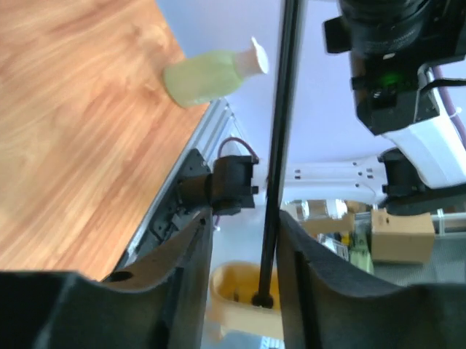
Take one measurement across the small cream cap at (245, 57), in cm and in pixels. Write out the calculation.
True size ≈ 5.4 cm
Edges: (234, 60), (266, 54)
Size in pixels = √((266 − 234)² + (60 − 54)²) = 33 px
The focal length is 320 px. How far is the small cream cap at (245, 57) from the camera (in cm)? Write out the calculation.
Depth = focal length × true size ÷ size in pixels = 320 × 5.4 ÷ 33 = 52.4 cm
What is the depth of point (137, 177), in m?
0.479
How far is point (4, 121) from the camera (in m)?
0.321
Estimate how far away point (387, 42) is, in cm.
20.7
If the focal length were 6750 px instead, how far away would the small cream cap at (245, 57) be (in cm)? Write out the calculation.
Depth = focal length × true size ÷ size in pixels = 6750 × 5.4 ÷ 33 = 1104.5 cm
